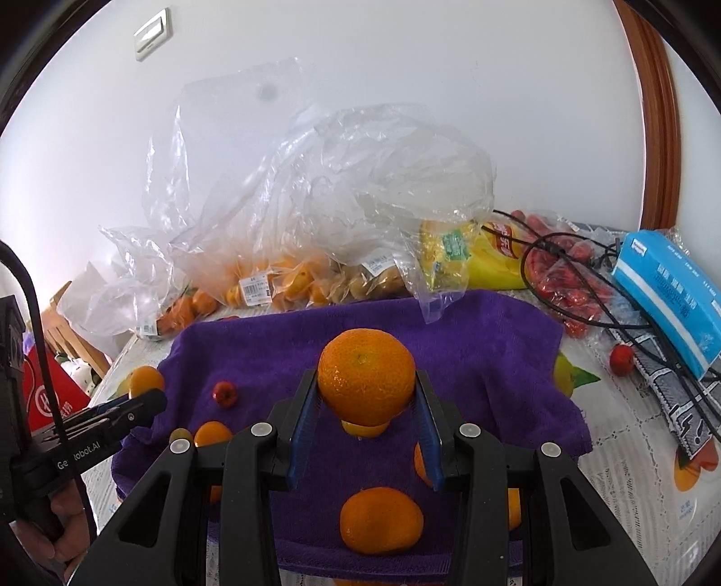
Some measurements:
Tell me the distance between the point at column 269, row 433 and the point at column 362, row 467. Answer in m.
0.116 meters
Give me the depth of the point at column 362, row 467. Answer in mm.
163 millimeters
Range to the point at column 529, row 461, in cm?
6.4 centimeters
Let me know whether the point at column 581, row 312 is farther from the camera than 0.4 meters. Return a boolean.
false
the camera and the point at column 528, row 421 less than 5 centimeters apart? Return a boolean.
false
